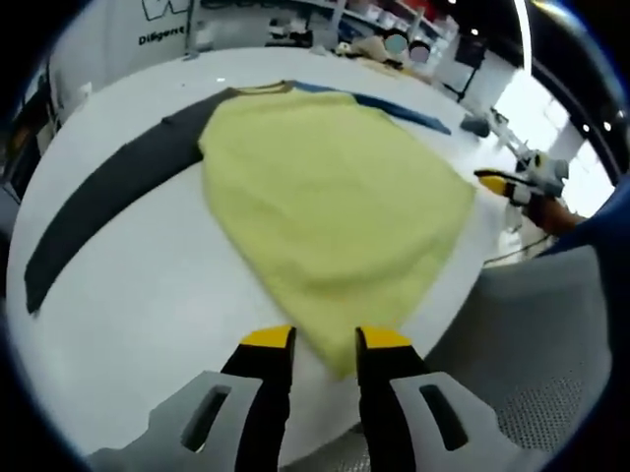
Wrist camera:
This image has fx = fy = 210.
The white table at x=148, y=295 and the yellow shirt at x=335, y=197 differ in depth, and the closer of them is the white table.
Comparing point x=279, y=187 and point x=429, y=127, the smaller distance from the camera belongs to point x=279, y=187.
A straight line from point x=279, y=187 to the yellow shirt at x=335, y=197 would be 5.3 cm long.
With point x=239, y=322 set to zero depth, point x=462, y=184 sits at 17.6 cm.
From where the picture was taken, point x=409, y=195 is about 23.0 cm away.
